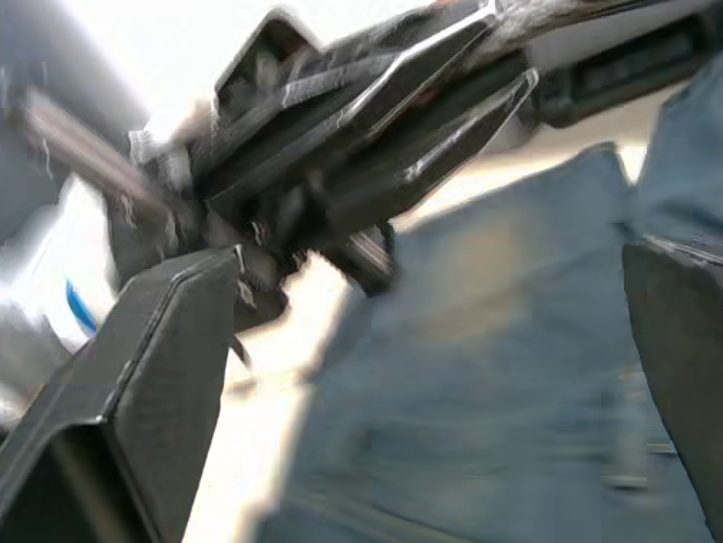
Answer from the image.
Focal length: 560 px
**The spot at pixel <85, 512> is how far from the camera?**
Roughly 0.061m.

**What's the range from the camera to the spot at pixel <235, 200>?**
Estimated at 0.133m.

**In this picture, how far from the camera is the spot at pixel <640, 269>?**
Around 0.095m.

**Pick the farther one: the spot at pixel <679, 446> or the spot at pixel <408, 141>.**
The spot at pixel <408, 141> is more distant.

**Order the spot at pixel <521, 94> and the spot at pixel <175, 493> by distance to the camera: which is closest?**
The spot at pixel <175, 493>, I think.

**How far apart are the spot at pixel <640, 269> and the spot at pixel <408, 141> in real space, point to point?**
Just about 0.051m.

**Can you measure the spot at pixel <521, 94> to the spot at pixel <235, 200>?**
0.068m or so.

